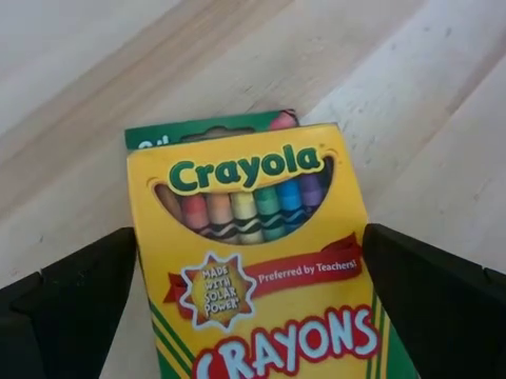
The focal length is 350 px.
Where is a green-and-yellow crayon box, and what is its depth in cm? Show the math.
Location: (247, 204)
Endpoints: (146, 285), (361, 250)
Size in the image = sqrt((361 - 146)^2 + (285 - 250)^2) = 218 px
True size ≈ 6.4 cm
Distance = focal length * true size / size in the image = 350 * 6.4 / 218 = 10.3 cm
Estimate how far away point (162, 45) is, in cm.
13.6
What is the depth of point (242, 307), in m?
0.096
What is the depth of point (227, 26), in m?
0.141
